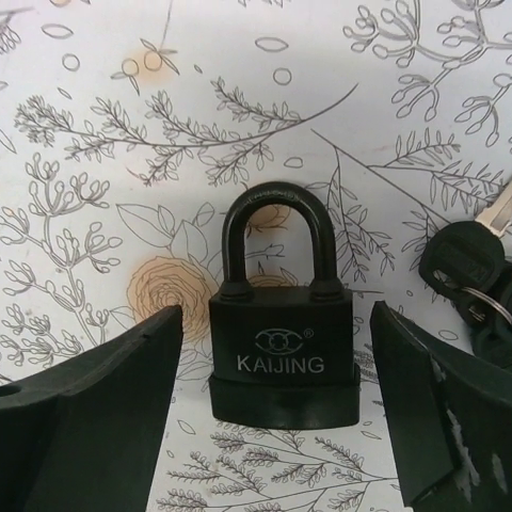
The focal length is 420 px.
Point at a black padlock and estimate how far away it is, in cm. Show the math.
Position in the image: (281, 357)
Edges: (284, 182), (284, 428)
Size in the image = 428 - 182 = 246 px
Real size ≈ 8.8 cm
Distance = focal length · real size / size in the image = 420 · 8.8 / 246 = 15.0 cm
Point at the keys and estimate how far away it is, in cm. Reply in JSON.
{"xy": [497, 291], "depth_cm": 14.9}
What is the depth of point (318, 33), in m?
0.14
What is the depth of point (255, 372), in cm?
15.1
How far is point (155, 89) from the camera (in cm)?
15.4
